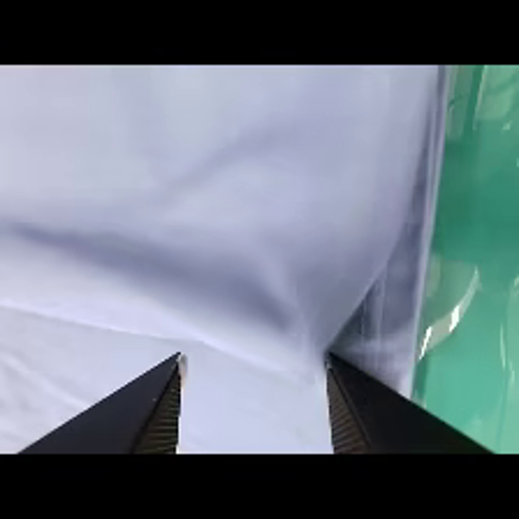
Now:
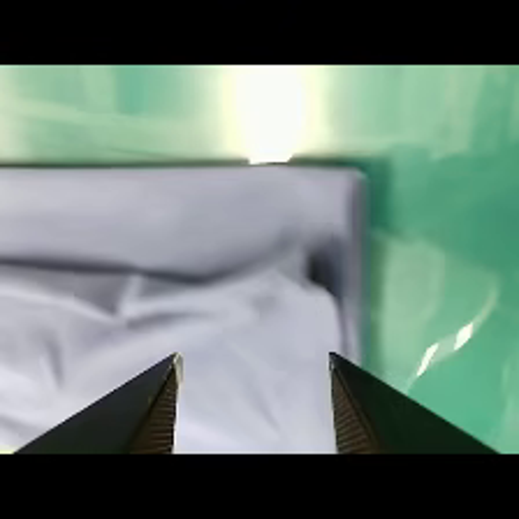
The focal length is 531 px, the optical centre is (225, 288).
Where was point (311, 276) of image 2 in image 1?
moved
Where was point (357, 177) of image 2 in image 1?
moved
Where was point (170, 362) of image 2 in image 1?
on the gripper
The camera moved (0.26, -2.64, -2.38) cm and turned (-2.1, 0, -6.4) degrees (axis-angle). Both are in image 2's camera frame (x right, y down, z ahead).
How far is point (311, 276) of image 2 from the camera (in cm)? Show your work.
In image 1: it moved, so can't triangulate
Depth ≈ 24.2 cm
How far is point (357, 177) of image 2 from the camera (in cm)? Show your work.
In image 1: it moved, so can't triangulate
Depth ≈ 21.4 cm
